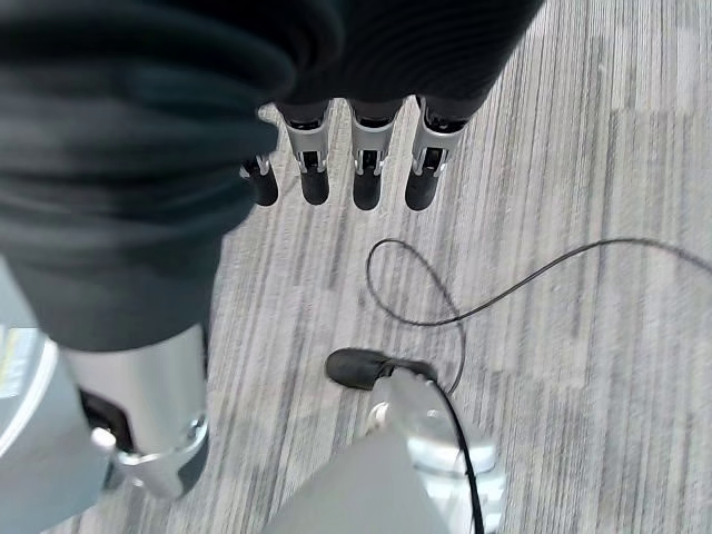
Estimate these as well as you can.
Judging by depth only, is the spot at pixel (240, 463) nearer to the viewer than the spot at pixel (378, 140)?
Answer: No
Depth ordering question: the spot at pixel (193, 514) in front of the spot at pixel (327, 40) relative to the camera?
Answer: No
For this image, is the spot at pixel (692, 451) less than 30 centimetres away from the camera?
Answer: No
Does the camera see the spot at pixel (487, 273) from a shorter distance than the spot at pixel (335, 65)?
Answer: No
